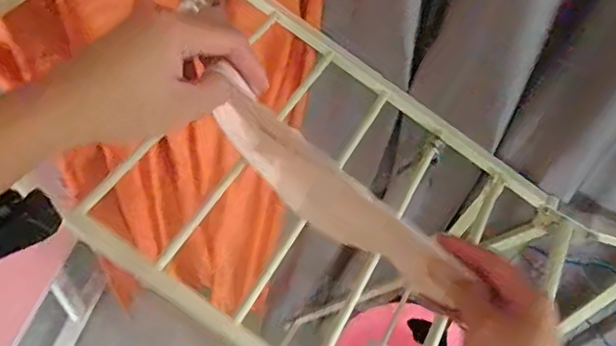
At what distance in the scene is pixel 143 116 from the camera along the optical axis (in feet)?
1.11

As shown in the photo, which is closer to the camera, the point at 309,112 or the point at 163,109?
the point at 163,109

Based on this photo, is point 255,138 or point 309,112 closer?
point 255,138

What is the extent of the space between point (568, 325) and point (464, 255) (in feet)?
2.09

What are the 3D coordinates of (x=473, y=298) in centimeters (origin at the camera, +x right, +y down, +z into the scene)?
(13.4, 10.2, 43.0)

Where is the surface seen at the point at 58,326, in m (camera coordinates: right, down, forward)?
(-0.720, 0.444, 1.527)

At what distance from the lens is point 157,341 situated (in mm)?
1527

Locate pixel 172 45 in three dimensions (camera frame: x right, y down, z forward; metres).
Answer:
(-0.086, -0.081, 0.337)

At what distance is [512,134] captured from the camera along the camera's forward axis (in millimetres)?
754

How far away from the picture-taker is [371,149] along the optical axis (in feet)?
2.90

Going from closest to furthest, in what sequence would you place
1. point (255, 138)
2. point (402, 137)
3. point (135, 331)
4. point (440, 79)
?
1. point (255, 138)
2. point (440, 79)
3. point (402, 137)
4. point (135, 331)

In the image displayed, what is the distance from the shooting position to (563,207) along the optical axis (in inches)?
31.52

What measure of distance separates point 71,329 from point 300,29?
117.6 cm

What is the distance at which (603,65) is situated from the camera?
62.1 cm

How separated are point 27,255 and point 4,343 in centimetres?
18.2

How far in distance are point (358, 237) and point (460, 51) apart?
34.4 cm

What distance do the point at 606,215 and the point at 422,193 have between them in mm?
271

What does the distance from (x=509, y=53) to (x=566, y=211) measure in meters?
0.29

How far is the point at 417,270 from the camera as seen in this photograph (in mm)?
464

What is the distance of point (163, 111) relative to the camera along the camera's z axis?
0.34 meters

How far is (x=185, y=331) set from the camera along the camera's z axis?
1529mm

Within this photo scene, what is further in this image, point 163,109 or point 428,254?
point 428,254

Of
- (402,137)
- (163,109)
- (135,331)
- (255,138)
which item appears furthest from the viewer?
(135,331)
